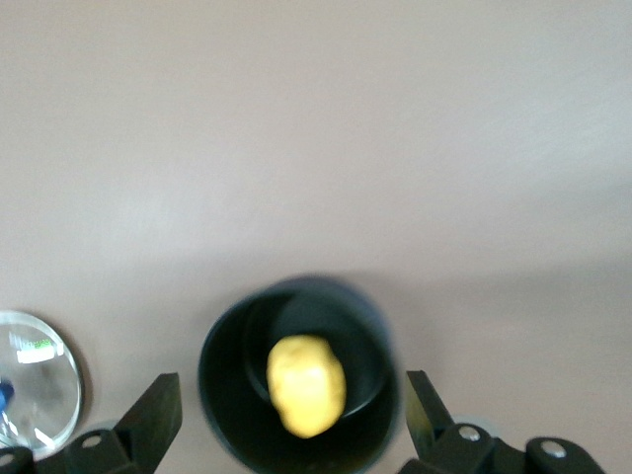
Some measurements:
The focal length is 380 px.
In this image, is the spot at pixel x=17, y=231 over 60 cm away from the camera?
No
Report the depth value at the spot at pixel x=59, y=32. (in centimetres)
~40.7 cm
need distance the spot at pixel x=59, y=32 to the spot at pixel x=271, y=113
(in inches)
~10.0 in
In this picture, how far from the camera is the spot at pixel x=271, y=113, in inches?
~14.6 in
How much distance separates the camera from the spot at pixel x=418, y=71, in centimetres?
~34.3 cm
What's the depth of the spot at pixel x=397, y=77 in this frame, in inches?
~13.7 in
